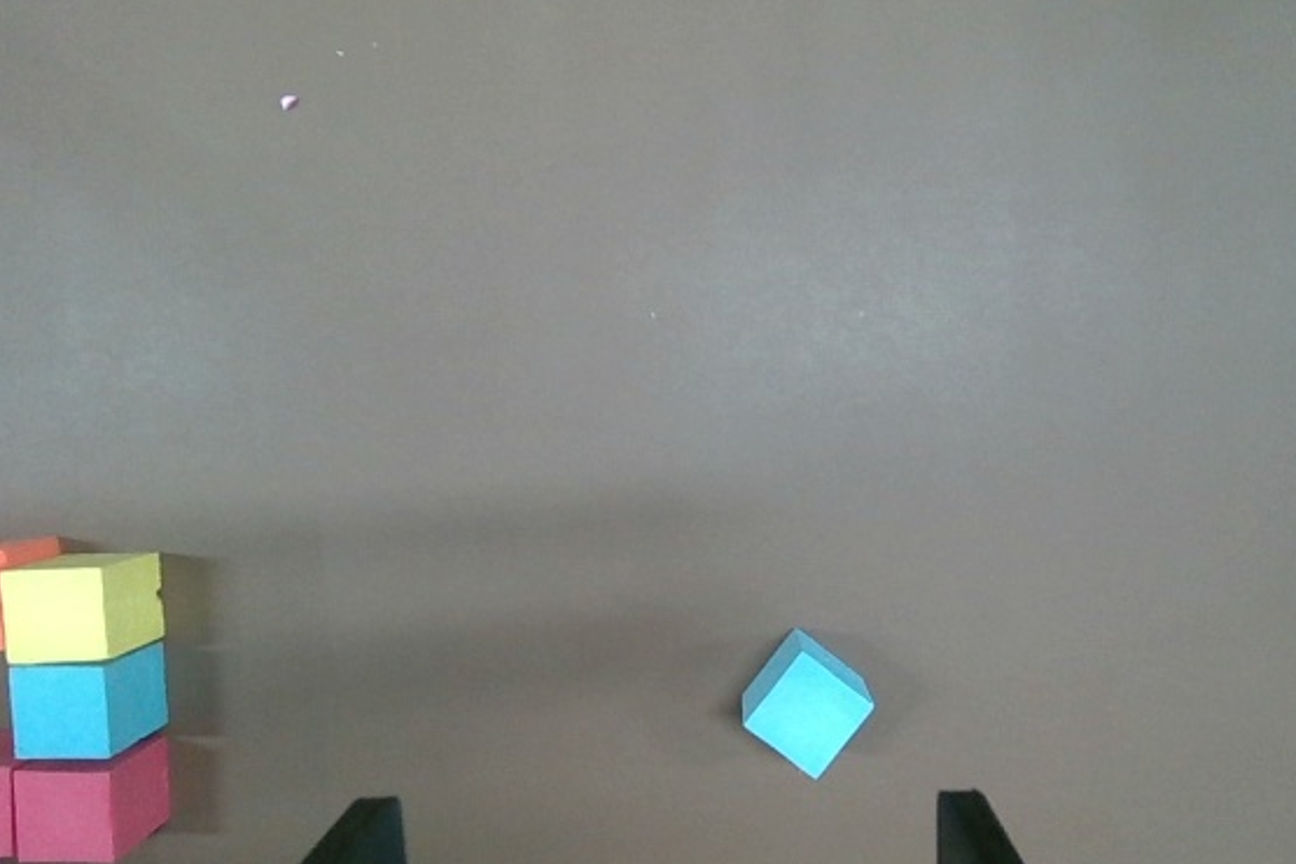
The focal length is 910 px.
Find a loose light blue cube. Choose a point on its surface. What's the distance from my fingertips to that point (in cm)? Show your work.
Where the fingertips would meet: pixel (674, 804), depth ≈ 16.4 cm
Loose light blue cube: pixel (806, 704), depth ≈ 56.0 cm
Ahead = object depth - fingertip depth = 56.0 - 16.4 = 39.6 cm
Right of the fingertips ≈ 5.6 cm
Down from the fingertips ≈ 8.2 cm
Straight-line distance = √(ahead² + right² + down²) = √(39.6² + 5.6² + 8.2²) = 40.8 cm
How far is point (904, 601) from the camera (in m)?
0.615
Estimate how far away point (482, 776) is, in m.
0.625
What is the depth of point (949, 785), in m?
0.627
